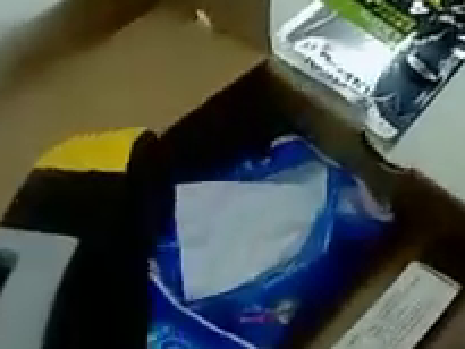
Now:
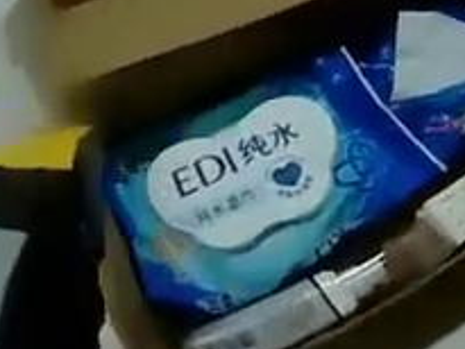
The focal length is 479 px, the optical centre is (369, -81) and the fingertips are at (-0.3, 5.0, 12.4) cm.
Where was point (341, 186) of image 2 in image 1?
out of view
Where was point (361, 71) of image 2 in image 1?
[148, 261]
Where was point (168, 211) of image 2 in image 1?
out of view
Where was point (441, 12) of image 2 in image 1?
[227, 178]
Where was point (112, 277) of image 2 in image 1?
out of view
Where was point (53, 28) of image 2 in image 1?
out of view
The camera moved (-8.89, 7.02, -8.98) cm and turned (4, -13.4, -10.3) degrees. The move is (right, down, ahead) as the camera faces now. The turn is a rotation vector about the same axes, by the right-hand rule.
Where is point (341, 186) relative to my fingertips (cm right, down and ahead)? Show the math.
Same point in image 1: out of view, so can't triangulate
Depth by eye: about 21.7 cm
Right of the camera: about -1.4 cm
Down from the camera: about 13.7 cm
Offset = (right, down, depth) - fingertips = (-1.4, 13.7, 21.7) - (-0.3, 5.0, 12.4) = (-1.1, 8.7, 9.3) cm
Would the fingertips close on that exact spot? no
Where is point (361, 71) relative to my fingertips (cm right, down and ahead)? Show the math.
Same point in image 1: (148, 261)
Lens distortion: too large to triangulate
Depth by eye: about 26.8 cm
Right of the camera: about -0.5 cm
Down from the camera: about 8.8 cm
Offset = (right, down, depth) - fingertips = (-0.5, 8.8, 26.8) - (-0.3, 5.0, 12.4) = (-0.2, 3.8, 14.4) cm
Would the fingertips close on that exact spot? no
